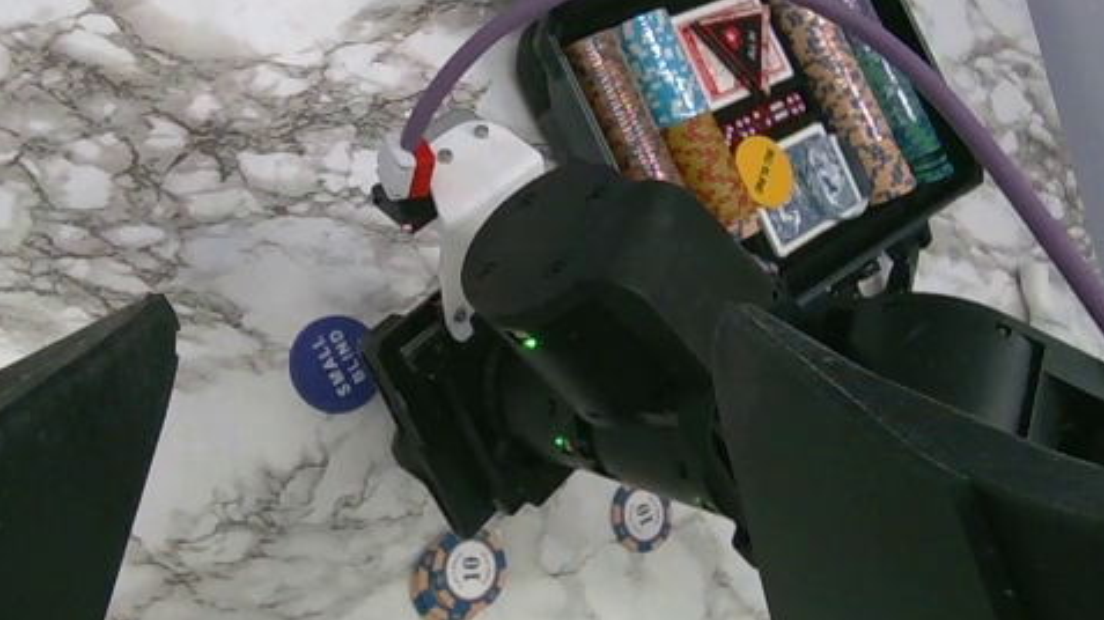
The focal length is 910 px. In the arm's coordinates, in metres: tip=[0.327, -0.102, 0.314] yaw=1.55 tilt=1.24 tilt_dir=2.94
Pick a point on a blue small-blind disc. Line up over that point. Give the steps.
Blue small-blind disc: at (327, 373)
Spot straight below the gripper: (152, 445)
Error right in the image ≈ 0.077 m
Error up in the image ≈ 0.037 m
Image right, in the arm's axes = (cos(yaw), sin(yaw)) = (cos(1.55), sin(1.55)) = (0.021, 1.000)
Image up, in the arm's axes = (-sin(yaw), cos(yaw)) = (-1.000, 0.021)
Move = error right × image right + error up × image up = 0.077 × (0.021, 1.000) + 0.037 × (-1.000, 0.021) = (-0.035, 0.078) m
Target = tip + move = (0.327, -0.102) + (-0.035, 0.078) = (0.292, -0.024) m
Distance to move = √((-0.035)² + 0.078²) = 0.085 m
Lined up already (within 0.02 m)? 0.085 ≥ 0.02, so no
